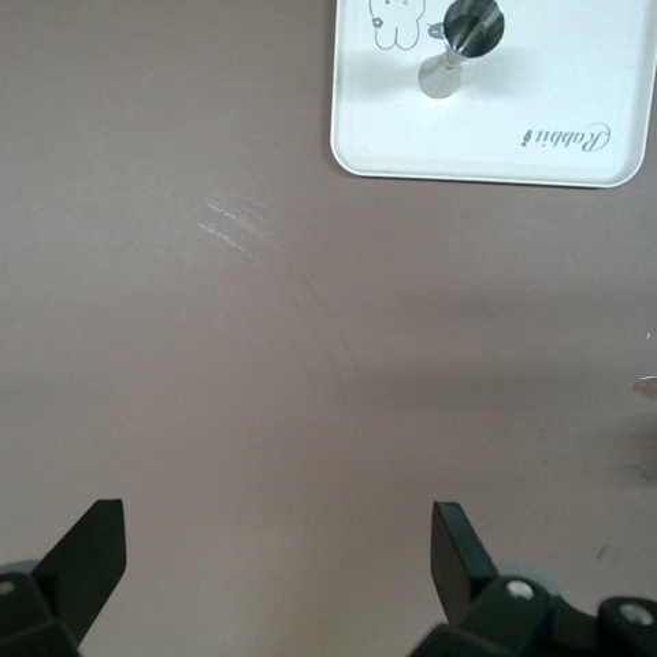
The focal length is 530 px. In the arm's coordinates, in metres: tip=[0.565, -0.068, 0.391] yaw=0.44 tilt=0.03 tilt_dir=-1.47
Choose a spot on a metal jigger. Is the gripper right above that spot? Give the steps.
Metal jigger: pixel (472, 21)
Where the gripper would land: (305, 350)
Offset right in the picture ≈ 0.137 m
Offset up in the picture ≈ 0.270 m
Picture right, in the arm's axes = (cos(yaw), sin(yaw)) = (cos(0.44), sin(0.44)) = (0.905, 0.426)
Picture up, in the arm's axes = (-sin(yaw), cos(yaw)) = (-0.426, 0.905)
Move = offset right * picture right + offset up * picture up = 0.137 * (0.905, 0.426) + 0.270 * (-0.426, 0.905) = (0.009, 0.303) m
New position = tip + move = (0.565, -0.068) + (0.009, 0.303) = (0.574, 0.235) m
Distance to move = sqrt(0.009^2 + 0.303^2) = 0.303 m
Lined up (within 0.02 m)? 0.303 >= 0.02, so no
